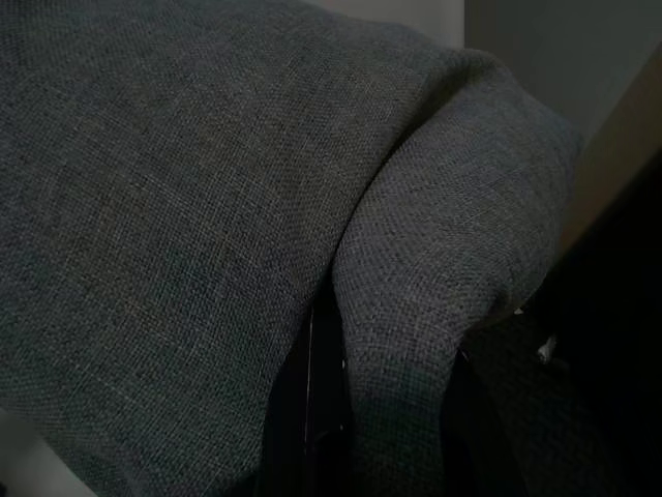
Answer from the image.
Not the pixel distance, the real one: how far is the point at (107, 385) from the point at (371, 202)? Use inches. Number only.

2.4

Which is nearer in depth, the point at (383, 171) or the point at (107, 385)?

point at (107, 385)

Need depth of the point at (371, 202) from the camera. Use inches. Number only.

3.6

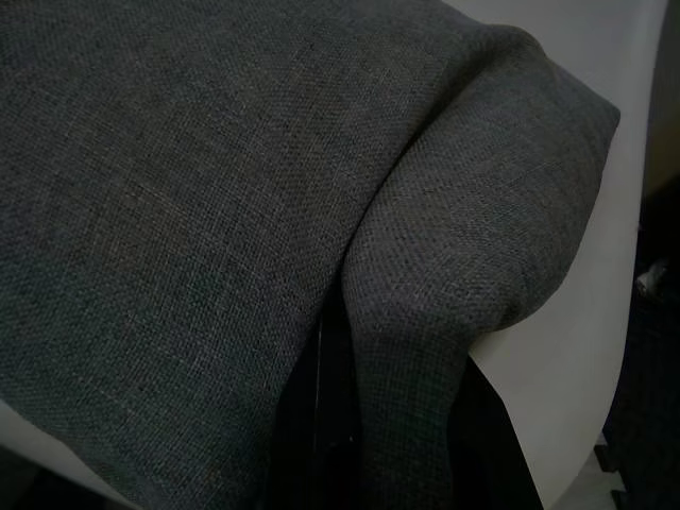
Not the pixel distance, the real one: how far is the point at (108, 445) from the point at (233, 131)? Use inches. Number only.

2.4

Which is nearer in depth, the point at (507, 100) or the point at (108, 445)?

point at (108, 445)

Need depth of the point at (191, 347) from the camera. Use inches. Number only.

3.0

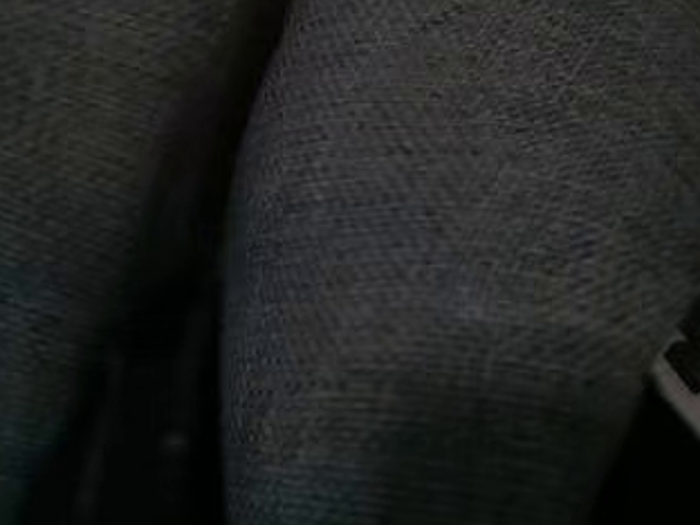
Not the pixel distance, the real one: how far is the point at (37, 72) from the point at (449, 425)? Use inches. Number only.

1.7

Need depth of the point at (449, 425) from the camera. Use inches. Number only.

2.6

